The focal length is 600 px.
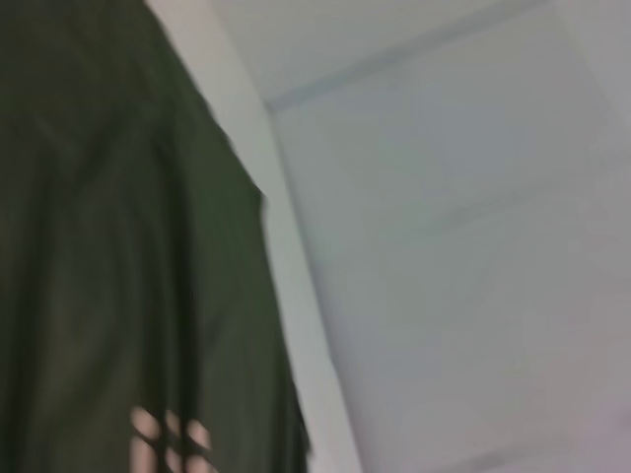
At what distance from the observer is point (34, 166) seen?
11.72 inches

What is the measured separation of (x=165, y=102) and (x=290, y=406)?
30.9 cm

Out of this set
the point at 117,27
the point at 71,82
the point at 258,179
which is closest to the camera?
the point at 71,82

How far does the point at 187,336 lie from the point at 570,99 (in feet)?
3.001

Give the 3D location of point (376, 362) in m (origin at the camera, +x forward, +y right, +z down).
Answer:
(0.986, 0.110, 0.200)

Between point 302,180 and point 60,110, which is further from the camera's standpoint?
point 302,180

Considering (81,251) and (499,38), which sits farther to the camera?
(499,38)

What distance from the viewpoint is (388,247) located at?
1.063 m

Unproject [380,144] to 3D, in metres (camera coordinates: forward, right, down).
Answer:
(1.151, 0.136, -0.184)

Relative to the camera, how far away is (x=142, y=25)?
591 millimetres

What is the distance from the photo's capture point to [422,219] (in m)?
1.066

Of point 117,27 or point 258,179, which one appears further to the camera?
point 258,179

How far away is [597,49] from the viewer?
1084 millimetres

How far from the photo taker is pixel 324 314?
1048 mm

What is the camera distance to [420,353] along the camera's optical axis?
38.21 inches

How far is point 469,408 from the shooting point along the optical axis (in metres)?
0.914

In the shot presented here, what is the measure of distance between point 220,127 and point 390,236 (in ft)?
1.391

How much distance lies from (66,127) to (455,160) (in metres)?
0.850

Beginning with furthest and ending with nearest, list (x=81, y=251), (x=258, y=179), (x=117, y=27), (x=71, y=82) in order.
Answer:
(x=258, y=179) > (x=117, y=27) > (x=71, y=82) > (x=81, y=251)

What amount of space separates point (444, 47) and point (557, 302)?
549 millimetres

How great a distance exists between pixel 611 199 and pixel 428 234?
0.294 metres

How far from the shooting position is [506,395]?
0.907 metres

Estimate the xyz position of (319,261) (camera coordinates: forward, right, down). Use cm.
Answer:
(109.2, 2.0, 3.9)
